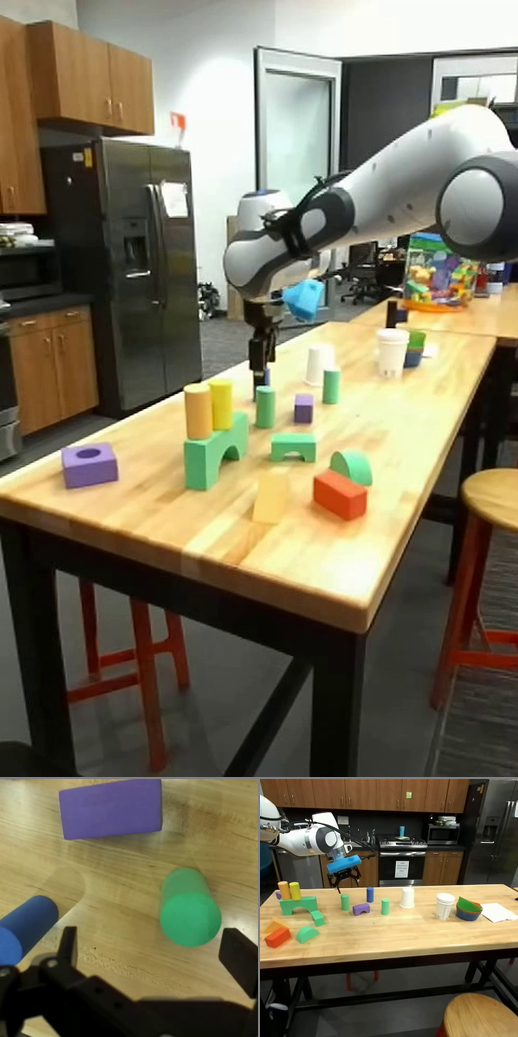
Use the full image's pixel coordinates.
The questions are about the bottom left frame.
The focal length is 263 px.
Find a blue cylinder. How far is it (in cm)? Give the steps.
Pixel: (14, 931)
Edges: (6, 915), (35, 944)
Span in the image = √((35 - 6)² + (944 - 915)²) = 41 px
True span ≈ 3.6 cm
Depth = focal length × true span / span in the image = 263 × 3.6 / 41 = 23.1 cm
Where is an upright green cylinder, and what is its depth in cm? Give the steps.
Pixel: (190, 919)
Edges: (159, 921), (211, 896)
Span in the image = √((211 - 159)² + (921 - 896)²) = 58 px
True span ≈ 3.6 cm
Depth = focal length × true span / span in the image = 263 × 3.6 / 58 = 16.3 cm
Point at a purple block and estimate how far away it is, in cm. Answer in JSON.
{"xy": [111, 809], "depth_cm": 19.3}
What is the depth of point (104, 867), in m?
0.252
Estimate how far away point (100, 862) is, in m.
0.252
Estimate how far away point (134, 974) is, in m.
0.289
